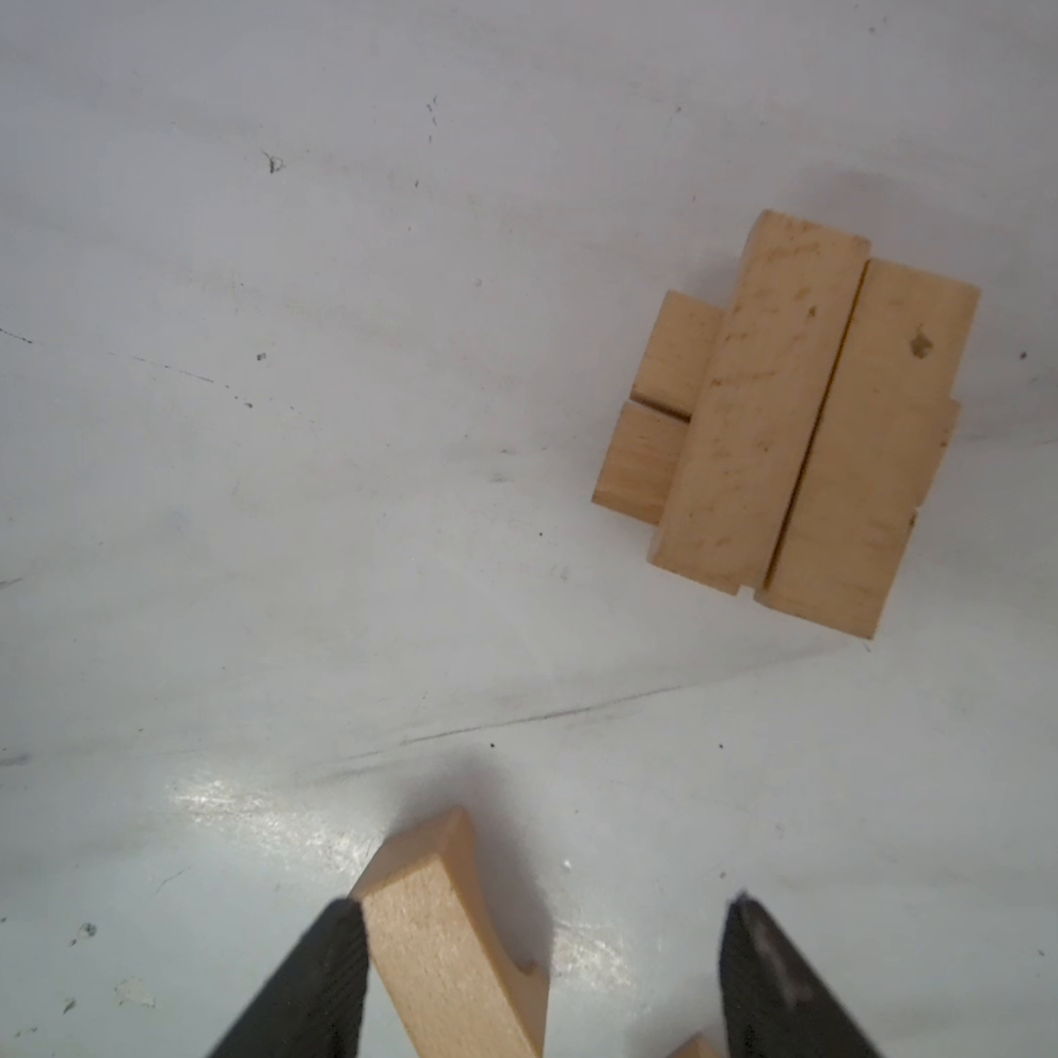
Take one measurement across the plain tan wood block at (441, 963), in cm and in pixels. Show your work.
True size ≈ 3.1 cm
Edges: (387, 990), (496, 937)
Size in pixels = sqrt((496 - 387)^2 + (990 - 937)^2) = 121 px
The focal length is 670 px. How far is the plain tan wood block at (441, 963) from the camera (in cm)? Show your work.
Distance = focal length * true size / size in pixels = 670 * 3.1 / 121 = 17.2 cm
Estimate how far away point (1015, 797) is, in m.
0.190
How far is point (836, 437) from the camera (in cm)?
14.6
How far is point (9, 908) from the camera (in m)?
0.217
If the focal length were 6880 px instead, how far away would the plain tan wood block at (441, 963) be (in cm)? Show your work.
Distance = focal length * true size / size in pixels = 6880 * 3.1 / 121 = 176.3 cm
